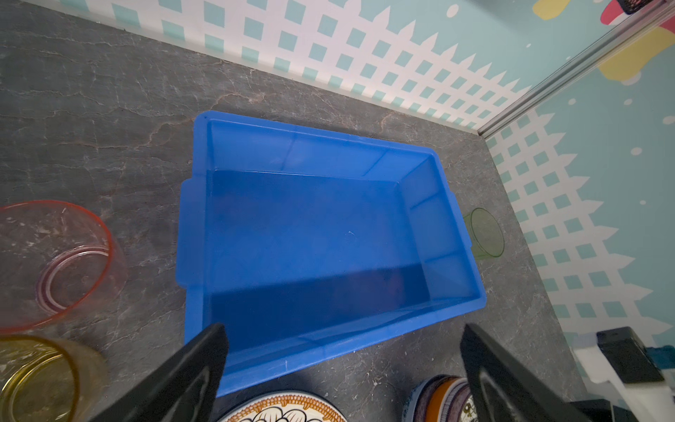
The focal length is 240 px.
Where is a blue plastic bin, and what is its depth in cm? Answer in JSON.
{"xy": [327, 258], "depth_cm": 34.9}
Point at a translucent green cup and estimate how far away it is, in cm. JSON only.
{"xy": [486, 248], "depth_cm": 38.9}
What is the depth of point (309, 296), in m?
0.317
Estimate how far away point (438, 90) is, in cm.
60.5
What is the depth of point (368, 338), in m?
0.237
